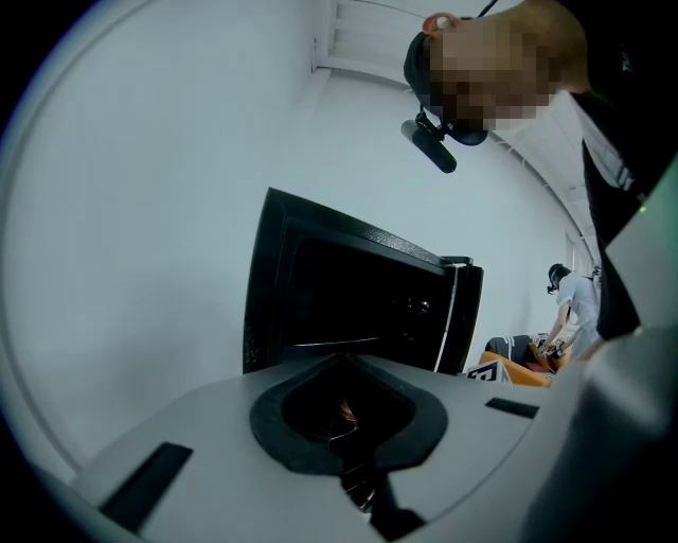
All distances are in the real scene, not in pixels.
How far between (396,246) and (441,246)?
110.7cm

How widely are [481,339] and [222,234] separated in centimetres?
206.4

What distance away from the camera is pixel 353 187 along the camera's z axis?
99.8 cm

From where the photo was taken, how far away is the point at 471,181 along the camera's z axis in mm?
1096

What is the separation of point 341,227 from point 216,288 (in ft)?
2.230

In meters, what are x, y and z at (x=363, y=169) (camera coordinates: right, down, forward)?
(0.163, -0.713, 1.006)

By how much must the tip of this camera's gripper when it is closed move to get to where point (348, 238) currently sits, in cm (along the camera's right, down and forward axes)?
(0.0, -8.9, 6.0)

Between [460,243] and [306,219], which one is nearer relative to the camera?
[306,219]

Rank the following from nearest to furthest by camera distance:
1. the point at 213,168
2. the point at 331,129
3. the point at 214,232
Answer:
1. the point at 213,168
2. the point at 214,232
3. the point at 331,129

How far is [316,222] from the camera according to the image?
14.9 cm

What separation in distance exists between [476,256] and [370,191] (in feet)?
3.396

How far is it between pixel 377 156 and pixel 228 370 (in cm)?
161.4

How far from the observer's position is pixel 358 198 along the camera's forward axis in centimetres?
100.5

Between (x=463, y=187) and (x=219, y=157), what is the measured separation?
1.676m

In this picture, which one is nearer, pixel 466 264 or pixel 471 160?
pixel 466 264

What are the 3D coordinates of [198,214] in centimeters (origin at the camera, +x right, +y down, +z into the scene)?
(-49.6, -19.6, 43.3)

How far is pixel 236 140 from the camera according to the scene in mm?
499

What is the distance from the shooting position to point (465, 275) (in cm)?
28.5

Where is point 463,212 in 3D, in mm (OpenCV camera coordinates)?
(1016, -482, 1091)

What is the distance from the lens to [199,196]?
0.417m

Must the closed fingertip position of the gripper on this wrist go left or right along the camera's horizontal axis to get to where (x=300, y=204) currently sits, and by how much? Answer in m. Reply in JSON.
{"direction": "left", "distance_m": 0.045}

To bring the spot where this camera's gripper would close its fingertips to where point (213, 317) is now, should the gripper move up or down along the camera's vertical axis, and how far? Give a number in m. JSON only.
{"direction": "down", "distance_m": 0.149}

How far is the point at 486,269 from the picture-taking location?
1128 mm

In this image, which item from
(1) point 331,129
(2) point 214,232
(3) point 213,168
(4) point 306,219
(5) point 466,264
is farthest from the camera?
(1) point 331,129

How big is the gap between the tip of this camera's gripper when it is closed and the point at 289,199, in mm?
130

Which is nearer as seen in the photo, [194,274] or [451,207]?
[194,274]

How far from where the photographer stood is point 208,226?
49.3cm
